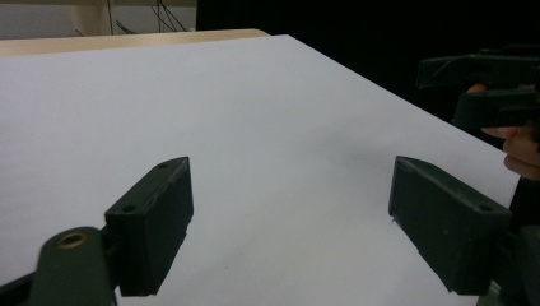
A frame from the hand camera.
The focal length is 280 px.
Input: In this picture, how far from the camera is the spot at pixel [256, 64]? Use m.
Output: I'd estimate 0.475 meters.
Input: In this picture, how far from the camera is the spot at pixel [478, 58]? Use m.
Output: I'd estimate 0.231 meters.
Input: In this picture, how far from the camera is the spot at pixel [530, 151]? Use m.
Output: I'd estimate 0.222 meters.
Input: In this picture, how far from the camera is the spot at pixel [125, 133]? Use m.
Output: I'd estimate 0.269 meters.
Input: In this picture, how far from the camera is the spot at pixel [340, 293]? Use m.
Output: I'd estimate 0.197 meters.
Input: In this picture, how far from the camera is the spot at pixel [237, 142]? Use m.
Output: I'd estimate 0.301 meters.
